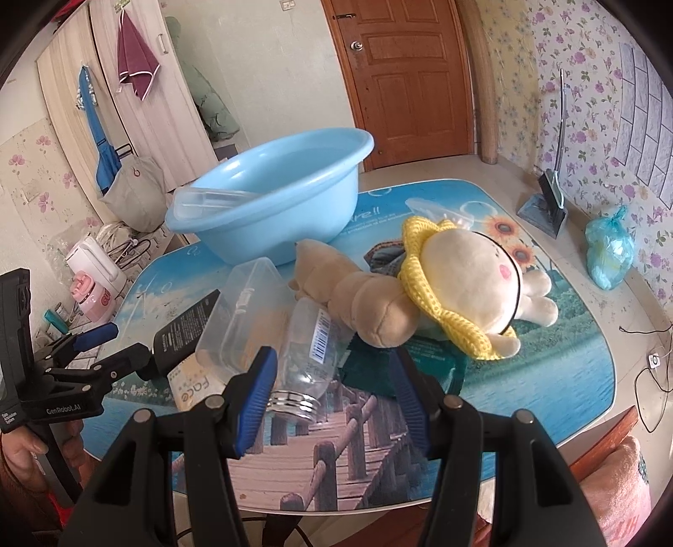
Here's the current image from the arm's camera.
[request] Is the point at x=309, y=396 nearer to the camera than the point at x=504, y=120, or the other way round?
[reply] the point at x=309, y=396
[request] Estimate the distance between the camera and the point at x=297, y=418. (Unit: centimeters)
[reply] 13.4 centimetres
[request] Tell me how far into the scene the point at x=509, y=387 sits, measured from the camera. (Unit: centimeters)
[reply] 13.0 centimetres
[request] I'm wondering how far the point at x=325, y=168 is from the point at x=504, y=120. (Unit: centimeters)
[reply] 177.5 centimetres
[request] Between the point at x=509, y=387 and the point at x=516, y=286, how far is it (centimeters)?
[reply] 6.6 centimetres
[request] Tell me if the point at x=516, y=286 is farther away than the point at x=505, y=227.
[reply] no
